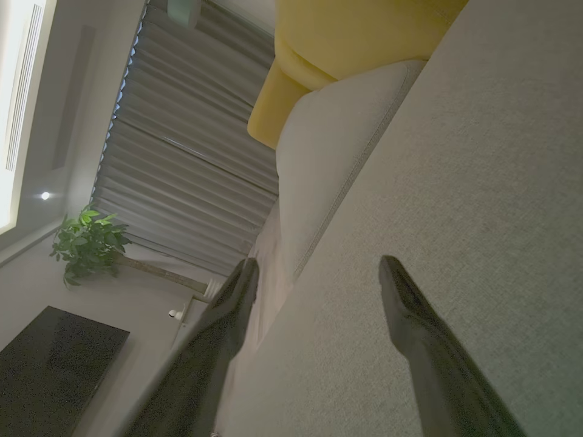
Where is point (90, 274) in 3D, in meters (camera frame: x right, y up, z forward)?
(-2.165, -0.605, 3.315)

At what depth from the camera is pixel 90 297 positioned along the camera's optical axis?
3060 mm

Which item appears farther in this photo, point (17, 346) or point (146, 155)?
point (146, 155)

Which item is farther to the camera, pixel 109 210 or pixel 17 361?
pixel 109 210

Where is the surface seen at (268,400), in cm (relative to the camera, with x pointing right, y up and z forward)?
(-2.9, -22.4, 35.2)

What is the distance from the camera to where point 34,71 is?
255.7 cm

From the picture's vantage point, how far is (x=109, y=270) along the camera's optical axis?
3.480 m

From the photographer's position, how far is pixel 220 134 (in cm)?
369.4

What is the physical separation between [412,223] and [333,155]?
0.455 meters

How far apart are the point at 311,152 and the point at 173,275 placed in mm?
3155

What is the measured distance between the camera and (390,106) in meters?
0.562

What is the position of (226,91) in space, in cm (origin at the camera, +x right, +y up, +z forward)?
(-72.2, 142.2, 354.2)

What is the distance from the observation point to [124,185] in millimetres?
3861

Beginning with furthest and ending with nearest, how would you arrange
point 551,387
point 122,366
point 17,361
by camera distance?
point 122,366, point 17,361, point 551,387

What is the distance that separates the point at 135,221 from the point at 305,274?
4134mm

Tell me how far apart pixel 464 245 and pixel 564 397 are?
0.312 ft

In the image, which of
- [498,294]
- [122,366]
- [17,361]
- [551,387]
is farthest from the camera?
[122,366]

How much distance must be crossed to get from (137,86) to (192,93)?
58.5 centimetres

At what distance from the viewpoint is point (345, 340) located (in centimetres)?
25.2

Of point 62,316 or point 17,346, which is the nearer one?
point 17,346

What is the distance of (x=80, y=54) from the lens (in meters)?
3.098

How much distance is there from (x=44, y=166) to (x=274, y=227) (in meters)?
2.479

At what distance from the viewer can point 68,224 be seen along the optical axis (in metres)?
3.195
